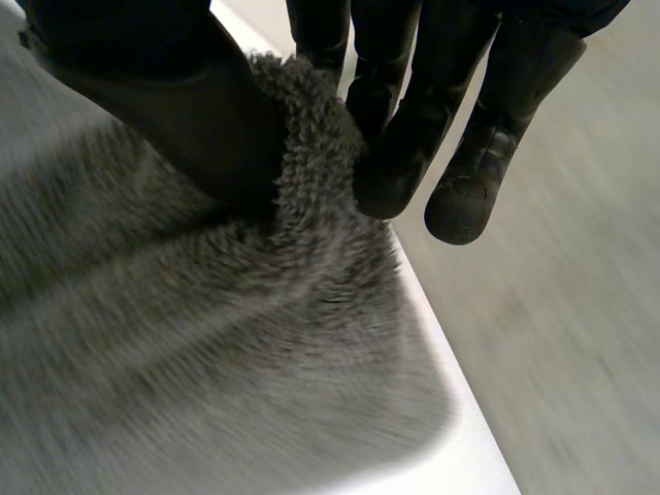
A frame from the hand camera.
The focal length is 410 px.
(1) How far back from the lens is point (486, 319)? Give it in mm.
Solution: 591 mm
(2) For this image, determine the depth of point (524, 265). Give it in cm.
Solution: 57.5 cm
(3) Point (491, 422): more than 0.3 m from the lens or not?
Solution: yes
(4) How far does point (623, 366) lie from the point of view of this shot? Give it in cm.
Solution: 48.6 cm
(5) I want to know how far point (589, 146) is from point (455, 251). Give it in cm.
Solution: 23.1 cm
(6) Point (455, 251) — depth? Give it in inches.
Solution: 25.2 in
